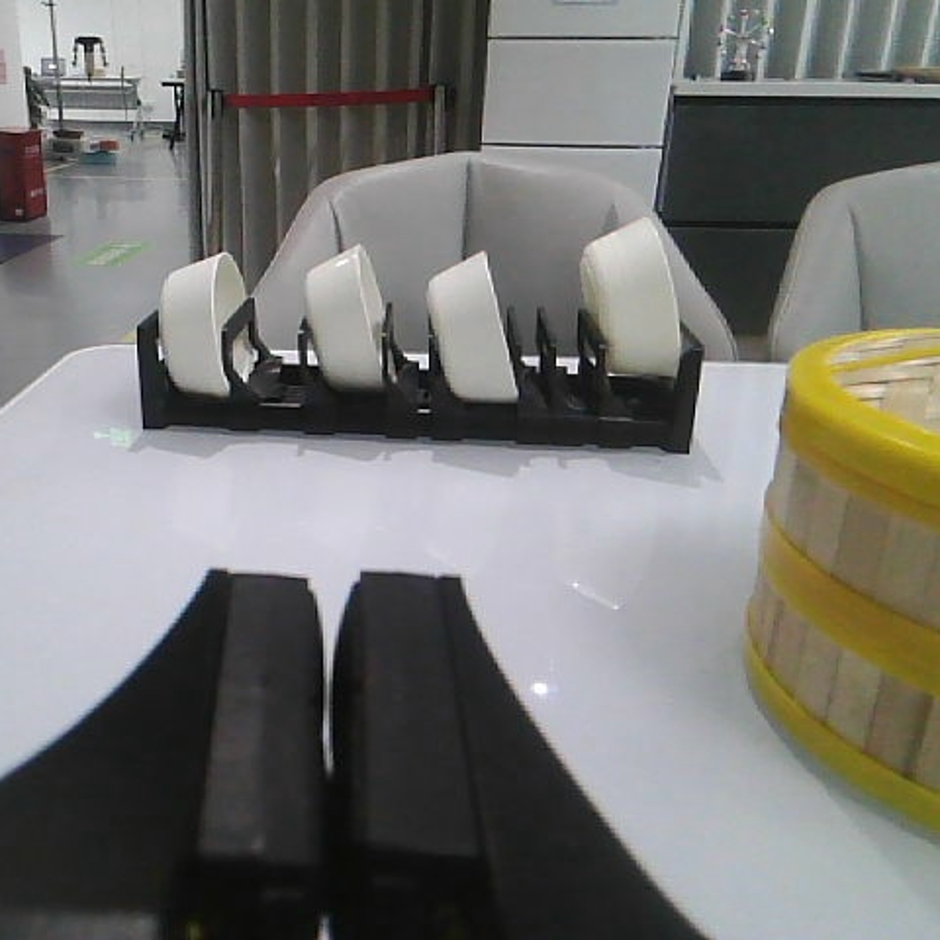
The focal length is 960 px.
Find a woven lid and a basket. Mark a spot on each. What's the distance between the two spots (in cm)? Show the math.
Woven lid: at (870, 396), depth ≈ 37.4 cm
Basket: at (852, 602), depth ≈ 36.1 cm
Difference across the image ≈ 7.8 cm
Depth difference = 37.4 - 36.1 = 1.3 cm
Total distance = √(difference across the image² + depth difference²) = √(7.8² + 1.3²) = 7.9 cm
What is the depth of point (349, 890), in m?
0.073
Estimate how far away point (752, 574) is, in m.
0.530
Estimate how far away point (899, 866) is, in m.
0.338
